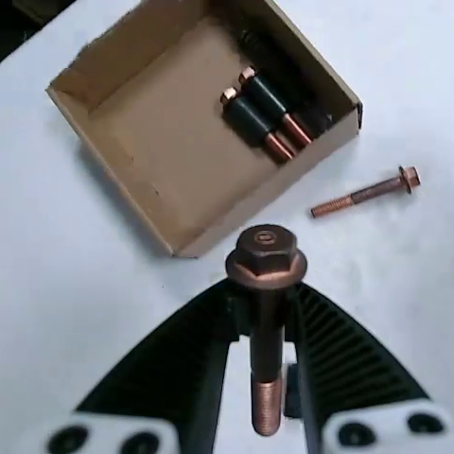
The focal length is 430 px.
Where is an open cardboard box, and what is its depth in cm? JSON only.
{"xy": [144, 132], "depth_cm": 33.1}
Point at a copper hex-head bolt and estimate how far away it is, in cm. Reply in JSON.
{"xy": [267, 326], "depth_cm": 12.8}
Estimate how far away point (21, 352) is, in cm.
33.2
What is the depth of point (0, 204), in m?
0.35
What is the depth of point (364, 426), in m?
0.08
